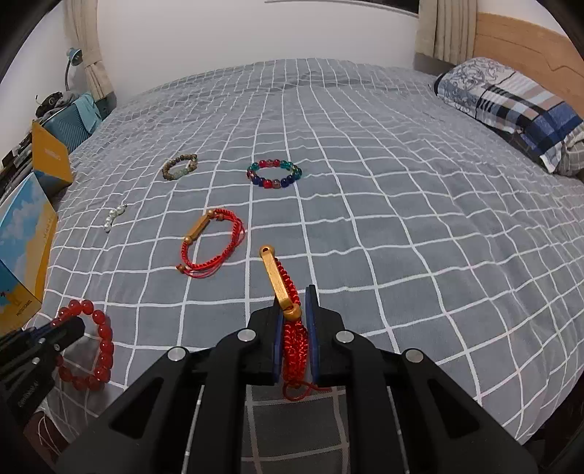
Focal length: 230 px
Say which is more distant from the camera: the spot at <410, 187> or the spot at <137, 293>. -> spot at <410, 187>
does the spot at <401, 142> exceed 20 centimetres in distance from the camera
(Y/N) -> Y
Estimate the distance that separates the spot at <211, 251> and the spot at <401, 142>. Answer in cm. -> 32.5
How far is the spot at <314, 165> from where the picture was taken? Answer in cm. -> 26.8
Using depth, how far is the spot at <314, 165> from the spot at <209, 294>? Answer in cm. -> 19.4
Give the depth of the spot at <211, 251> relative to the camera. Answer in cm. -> 18.7
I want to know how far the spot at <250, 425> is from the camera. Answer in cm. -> 9.0
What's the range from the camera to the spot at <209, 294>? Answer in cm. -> 15.6
